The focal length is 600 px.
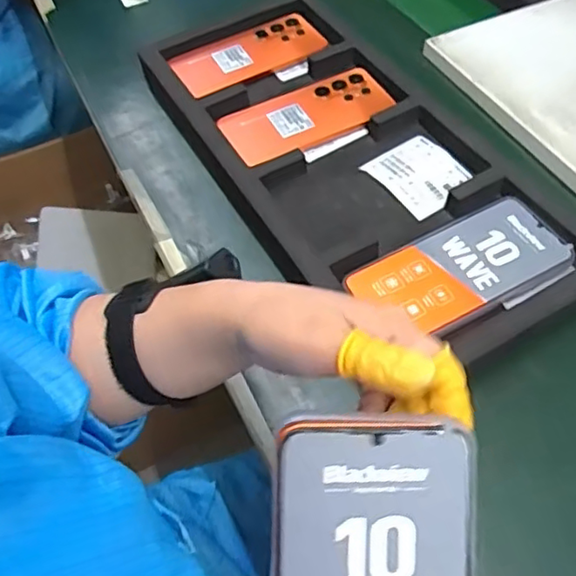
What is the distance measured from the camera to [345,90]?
1.976 feet

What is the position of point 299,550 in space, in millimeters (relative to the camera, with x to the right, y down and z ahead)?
(4, 100, 235)

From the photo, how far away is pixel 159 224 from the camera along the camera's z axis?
546mm

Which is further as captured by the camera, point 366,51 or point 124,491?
point 366,51

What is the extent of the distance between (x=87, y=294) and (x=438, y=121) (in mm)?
371

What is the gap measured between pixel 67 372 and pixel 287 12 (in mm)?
522

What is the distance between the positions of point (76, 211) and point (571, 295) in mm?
824

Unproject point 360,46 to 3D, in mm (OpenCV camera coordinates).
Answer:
(79, -262, 634)

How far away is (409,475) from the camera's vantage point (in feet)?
0.779

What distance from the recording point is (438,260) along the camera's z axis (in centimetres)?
47.6

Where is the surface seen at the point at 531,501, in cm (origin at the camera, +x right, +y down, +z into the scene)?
(15.9, 13.9, 40.0)

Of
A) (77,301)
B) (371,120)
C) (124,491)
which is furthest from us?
(371,120)

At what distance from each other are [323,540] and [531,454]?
0.234 m

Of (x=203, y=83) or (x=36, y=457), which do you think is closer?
(x=36, y=457)

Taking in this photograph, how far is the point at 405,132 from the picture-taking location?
22.51 inches

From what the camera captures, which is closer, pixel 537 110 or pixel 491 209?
pixel 491 209

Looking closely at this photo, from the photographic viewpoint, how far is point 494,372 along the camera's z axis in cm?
43.4

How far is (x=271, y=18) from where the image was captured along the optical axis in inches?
26.65

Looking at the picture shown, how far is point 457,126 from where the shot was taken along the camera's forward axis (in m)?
0.566

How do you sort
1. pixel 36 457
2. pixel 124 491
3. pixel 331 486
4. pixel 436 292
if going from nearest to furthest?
pixel 331 486, pixel 36 457, pixel 124 491, pixel 436 292

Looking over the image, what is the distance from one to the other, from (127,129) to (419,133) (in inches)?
11.80

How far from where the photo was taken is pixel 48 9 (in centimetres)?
75.4

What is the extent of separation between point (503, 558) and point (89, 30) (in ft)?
2.445
